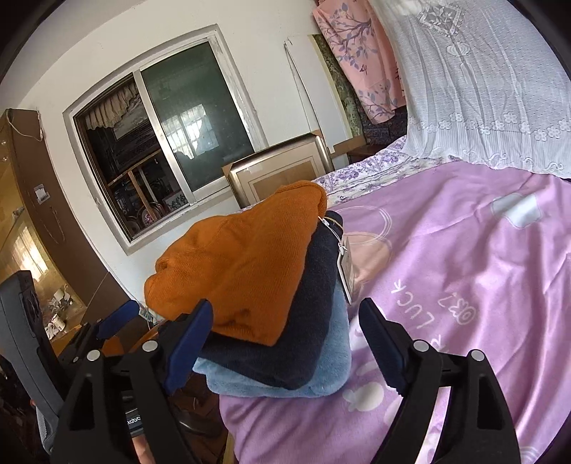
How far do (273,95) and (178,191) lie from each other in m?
0.954

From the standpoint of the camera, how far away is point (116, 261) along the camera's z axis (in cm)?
120.0

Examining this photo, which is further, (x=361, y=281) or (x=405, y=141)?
(x=405, y=141)

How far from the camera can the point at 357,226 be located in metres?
0.443

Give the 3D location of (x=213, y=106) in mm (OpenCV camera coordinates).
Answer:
(-482, -889, 1180)

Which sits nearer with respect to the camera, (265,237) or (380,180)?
(265,237)

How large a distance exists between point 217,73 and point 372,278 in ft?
4.943

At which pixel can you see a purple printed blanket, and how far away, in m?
(464, 286), 0.219 m

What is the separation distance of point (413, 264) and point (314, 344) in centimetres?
21.4

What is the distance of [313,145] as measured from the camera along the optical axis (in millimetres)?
1286

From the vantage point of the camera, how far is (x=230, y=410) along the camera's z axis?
20.9 cm

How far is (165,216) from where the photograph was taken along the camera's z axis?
4.687 feet

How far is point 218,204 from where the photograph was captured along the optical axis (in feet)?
4.454

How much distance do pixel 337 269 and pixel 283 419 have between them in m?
0.182

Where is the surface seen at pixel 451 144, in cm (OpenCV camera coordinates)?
(57.5, -34.6, 55.4)

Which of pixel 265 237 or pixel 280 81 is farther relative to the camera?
pixel 280 81

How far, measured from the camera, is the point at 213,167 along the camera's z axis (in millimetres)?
1352

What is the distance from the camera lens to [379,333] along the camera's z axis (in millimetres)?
85

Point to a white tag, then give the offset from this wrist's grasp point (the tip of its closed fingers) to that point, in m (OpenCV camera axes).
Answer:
(345, 264), offset (0.073, -0.009, 0.144)
